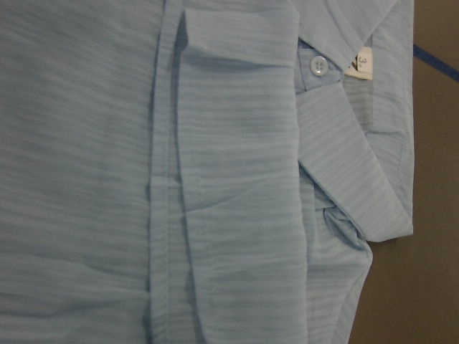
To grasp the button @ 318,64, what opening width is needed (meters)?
Around 0.012m
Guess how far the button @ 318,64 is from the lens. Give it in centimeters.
Around 20.7cm
